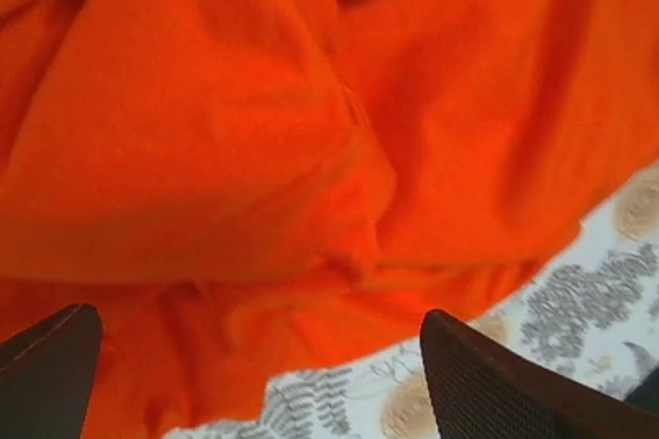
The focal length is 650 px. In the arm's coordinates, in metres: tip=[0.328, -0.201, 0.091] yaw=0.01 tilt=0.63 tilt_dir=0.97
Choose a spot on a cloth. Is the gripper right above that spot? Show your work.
Cloth: at (56, 74)
Spot straight below the gripper: (208, 265)
Gap right in the image ~ -0.035 m
Gap up in the image ~ 0.054 m
Image right, in the arm's axes = (cos(yaw), sin(yaw)) = (cos(0.01), sin(0.01)) = (1.000, 0.010)
Image up, in the arm's axes = (-sin(yaw), cos(yaw)) = (-0.010, 1.000)
Move = gap right * image right + gap up * image up = -0.035 * (1.000, 0.010) + 0.054 * (-0.010, 1.000) = (-0.036, 0.054) m
New position = tip + move = (0.328, -0.201) + (-0.036, 0.054) = (0.292, -0.147) m
Length of the move = sqrt((-0.036)**2 + 0.054**2) = 0.065 m
Lined up (within 0.02 m)? 0.065 >= 0.02, so no
